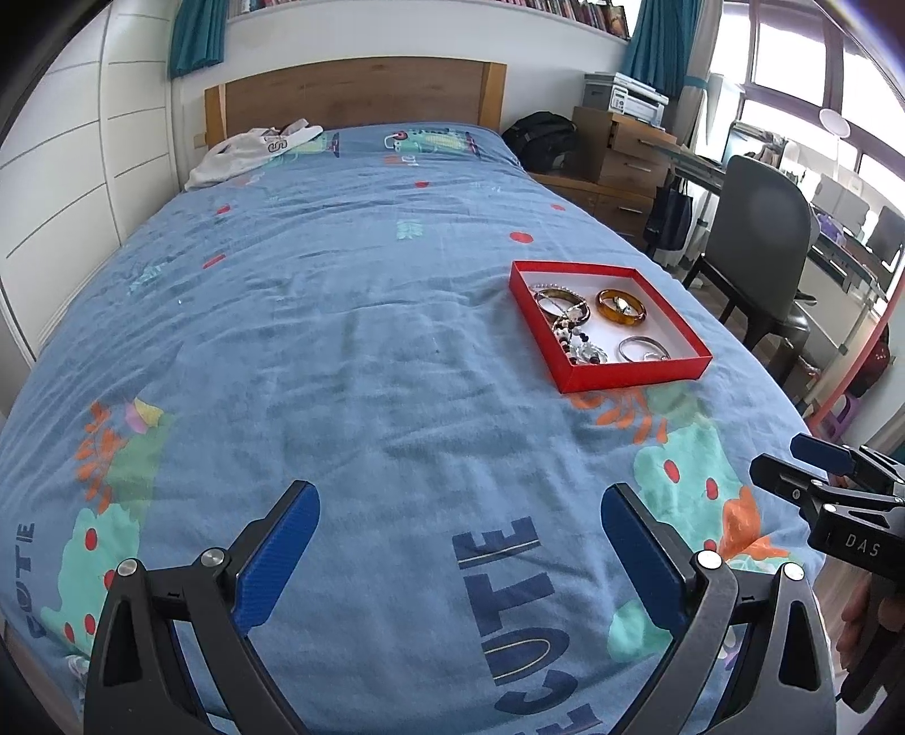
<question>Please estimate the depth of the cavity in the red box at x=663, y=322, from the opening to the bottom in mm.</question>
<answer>30</answer>
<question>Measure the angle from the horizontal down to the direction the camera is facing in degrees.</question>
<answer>45</answer>
